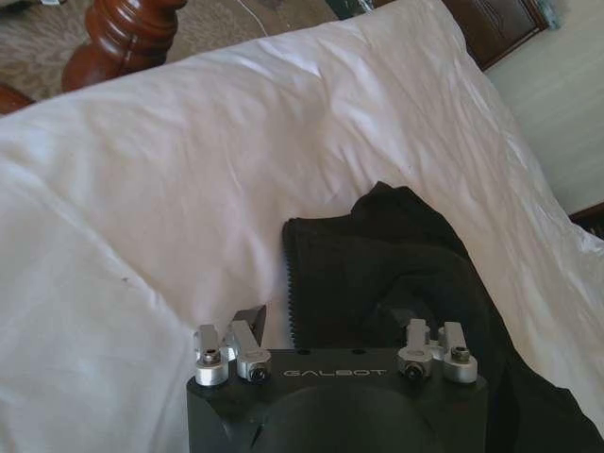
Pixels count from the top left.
Operator: which of the spot at pixel x=91, y=317 and the spot at pixel x=270, y=178 does the camera see from farther away
Robot: the spot at pixel x=270, y=178
Operator: Say the depth of the spot at pixel x=419, y=135. Measure in centimetres.
Robot: 52.2 cm
Operator: Estimate the distance from the camera to the spot at pixel x=178, y=223. Measure in centimetres.
Robot: 20.4 cm
